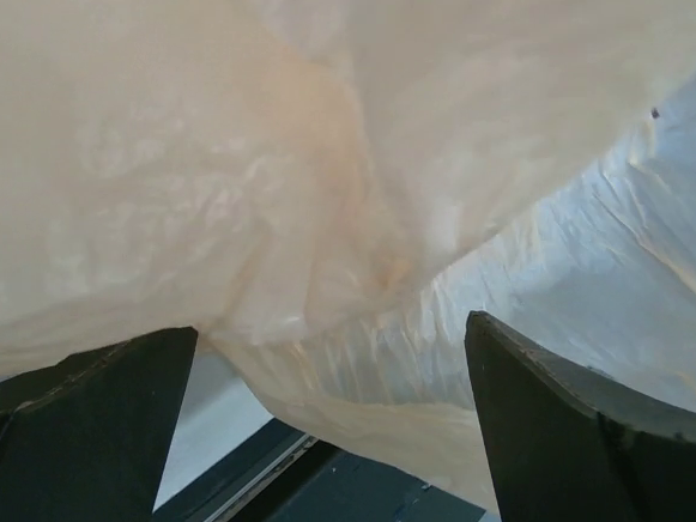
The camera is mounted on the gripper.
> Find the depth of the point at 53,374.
9.2 centimeters.
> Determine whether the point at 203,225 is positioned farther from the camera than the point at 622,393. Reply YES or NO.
YES.
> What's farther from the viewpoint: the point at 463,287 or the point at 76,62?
The point at 463,287.
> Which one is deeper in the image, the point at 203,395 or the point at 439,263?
The point at 439,263.
